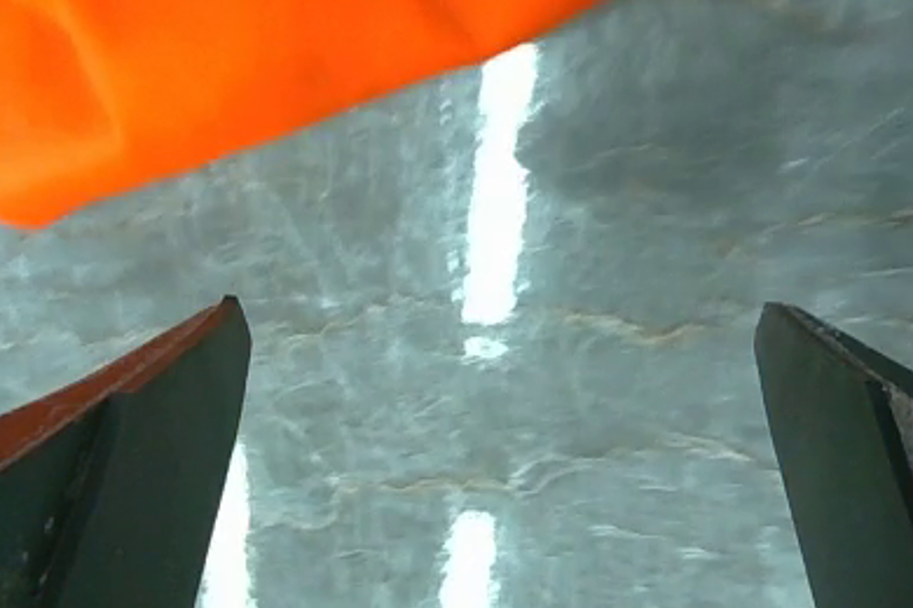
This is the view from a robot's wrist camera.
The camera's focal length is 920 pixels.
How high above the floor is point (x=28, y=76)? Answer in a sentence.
Point (x=28, y=76) is 3 centimetres above the floor.
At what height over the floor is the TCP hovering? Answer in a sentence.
The fingertips are 6 centimetres off the floor.
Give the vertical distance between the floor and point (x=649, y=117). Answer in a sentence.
Measured up from the floor, point (x=649, y=117) is at 0 centimetres.
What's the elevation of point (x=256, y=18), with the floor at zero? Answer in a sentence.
Relative to the floor, the height of point (x=256, y=18) is 4 centimetres.
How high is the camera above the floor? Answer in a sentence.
The camera is 19 centimetres above the floor.
